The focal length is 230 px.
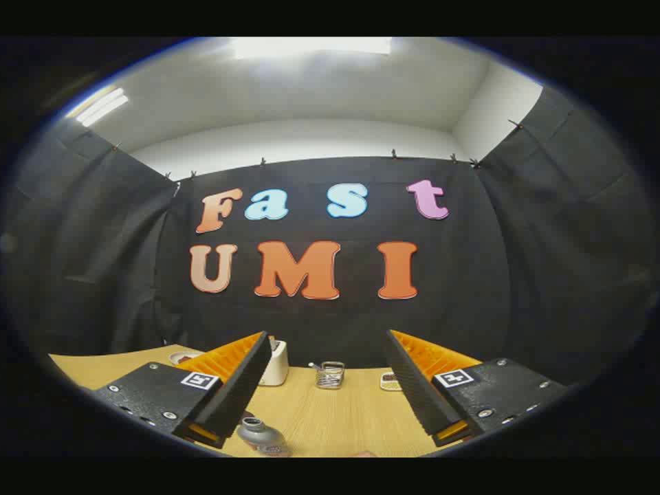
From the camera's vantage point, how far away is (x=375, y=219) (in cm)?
99.1

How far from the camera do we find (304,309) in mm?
912

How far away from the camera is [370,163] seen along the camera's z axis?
3.548 ft

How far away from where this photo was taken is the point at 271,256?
3.233ft

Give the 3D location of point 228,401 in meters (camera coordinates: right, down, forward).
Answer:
(-0.040, 0.070, 0.062)

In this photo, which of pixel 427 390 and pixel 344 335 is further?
pixel 344 335

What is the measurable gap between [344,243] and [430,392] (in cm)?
91.3

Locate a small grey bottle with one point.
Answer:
(261,435)

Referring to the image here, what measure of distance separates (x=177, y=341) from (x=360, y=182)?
137.7 cm

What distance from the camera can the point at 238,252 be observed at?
3.320 feet

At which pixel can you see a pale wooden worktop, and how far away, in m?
[328, 419], 0.412 m

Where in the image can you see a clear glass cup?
(330, 375)

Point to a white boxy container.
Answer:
(276, 363)

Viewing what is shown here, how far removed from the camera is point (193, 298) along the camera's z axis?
38.66 inches

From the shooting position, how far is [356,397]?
1.803 feet

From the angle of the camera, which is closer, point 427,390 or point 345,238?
point 427,390

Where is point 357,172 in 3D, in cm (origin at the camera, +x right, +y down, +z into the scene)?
(14.2, -43.4, 106.9)

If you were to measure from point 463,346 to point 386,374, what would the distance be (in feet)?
1.288

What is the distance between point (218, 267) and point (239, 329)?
36.1 cm

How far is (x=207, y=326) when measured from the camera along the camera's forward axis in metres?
0.937
